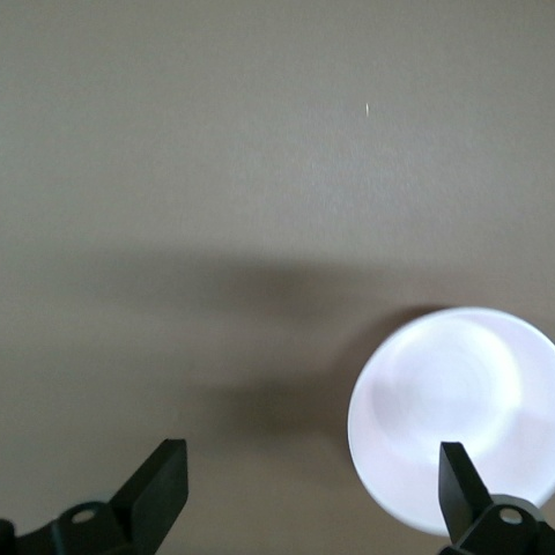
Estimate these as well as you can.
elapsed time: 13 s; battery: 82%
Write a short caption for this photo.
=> A round white dish sits near a gripper's black fingers on a plain surface.
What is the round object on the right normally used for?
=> It looks like a bowl, which is normally used for holding or serving food.
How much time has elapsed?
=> 13 seconds
If you want to line up with the point @ (466, 405), is it a left or a right move?
=> right
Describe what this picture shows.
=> A shiny, pale round bowl lies on a plain greyish-brown surface with soft shadows to its left, and two black gripper fingers reach in from the bottom edge.
If the gripper moves 60 millimetres in the direction it points, is it still short of the point @ (466, 405), or not?
=> Yes.
